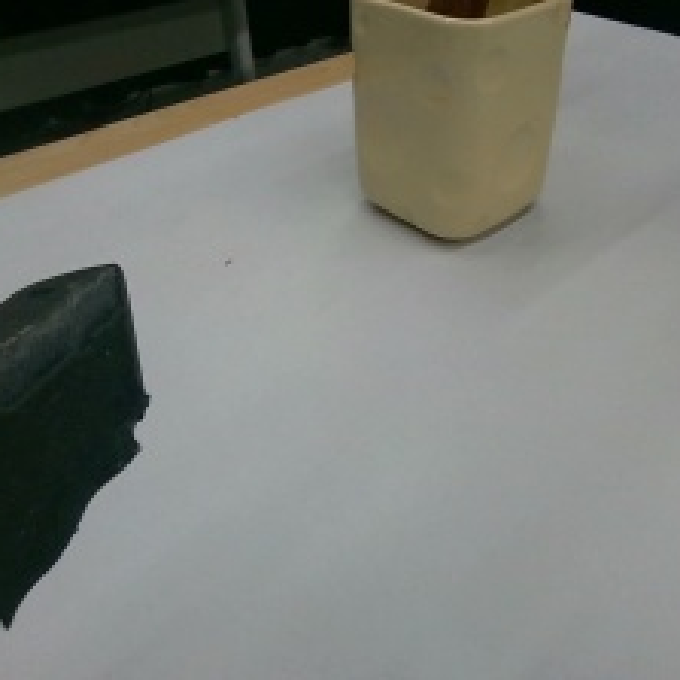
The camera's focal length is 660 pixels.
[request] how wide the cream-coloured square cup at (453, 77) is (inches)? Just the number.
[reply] 3.8
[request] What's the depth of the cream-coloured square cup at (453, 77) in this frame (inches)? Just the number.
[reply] 11.0
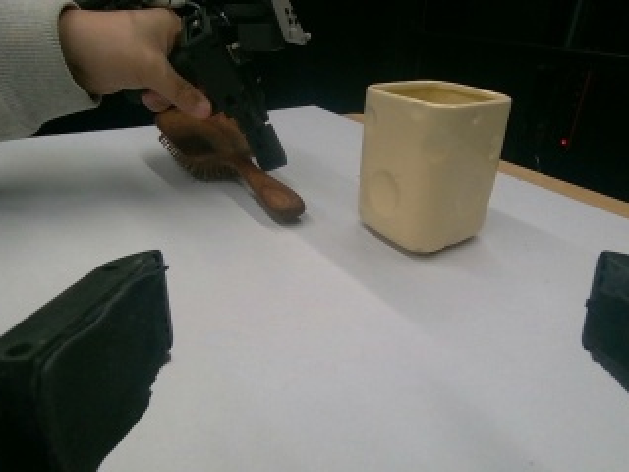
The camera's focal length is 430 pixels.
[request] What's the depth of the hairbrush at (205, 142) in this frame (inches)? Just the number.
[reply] 16.7
